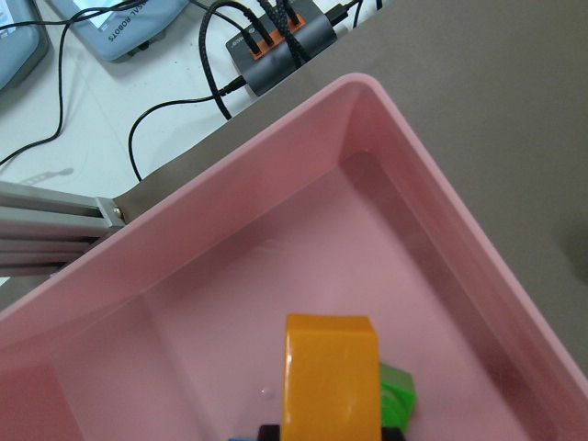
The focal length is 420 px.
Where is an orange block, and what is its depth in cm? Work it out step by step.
Location: (332, 371)
Endpoints: (284, 377), (378, 377)
Apparent size = 378 − 284 = 94 px
Actual size ≈ 2.9 cm
Distance from the camera = focal length × actual size ÷ apparent size = 420 × 2.9 ÷ 94 = 13.0 cm
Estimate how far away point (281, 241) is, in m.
0.301
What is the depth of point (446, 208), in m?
0.199
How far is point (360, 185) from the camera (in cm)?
29.1
